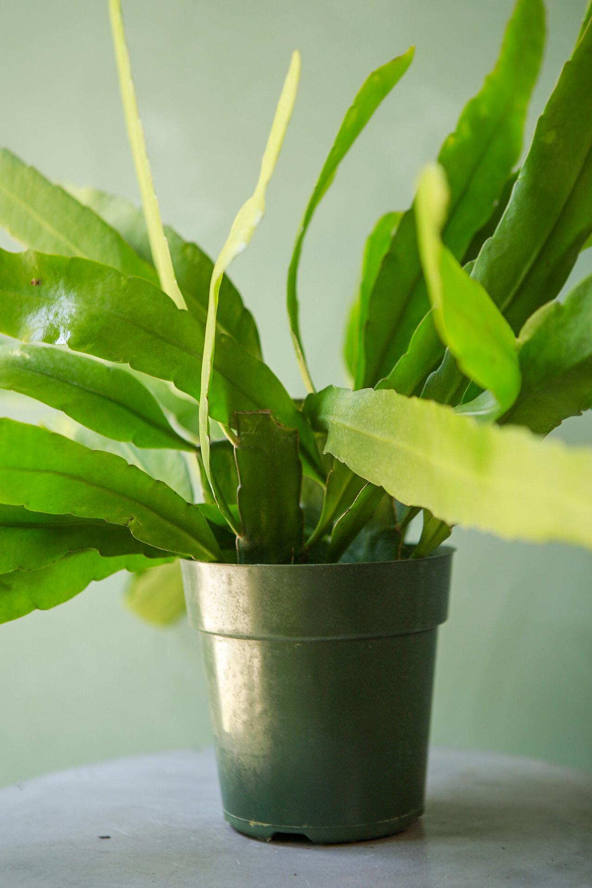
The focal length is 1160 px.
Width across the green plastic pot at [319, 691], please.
Somewhere near 15.3 centimeters.
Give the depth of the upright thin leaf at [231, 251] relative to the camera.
53.9 centimeters.
